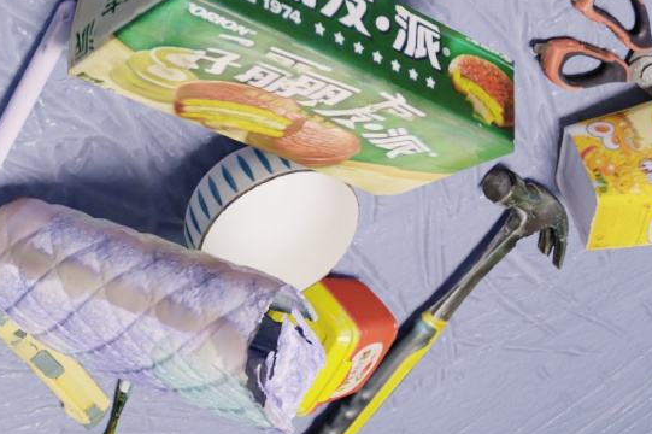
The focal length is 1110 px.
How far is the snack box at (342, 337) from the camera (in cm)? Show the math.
Edge pixels: (337, 275), (337, 400)
Real span ≈ 9.4 cm
Span in the image = 400 - 275 = 125 px
Depth = focal length × real span / span in the image = 1110 × 9.4 / 125 = 83.5 cm
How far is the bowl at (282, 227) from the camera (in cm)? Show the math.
Edge pixels: (195, 187), (349, 247)
Real span ≈ 10.9 cm
Span in the image = √((349 - 195)² + (247 - 187)²) = 165 px
Depth = focal length × real span / span in the image = 1110 × 10.9 / 165 = 73.3 cm
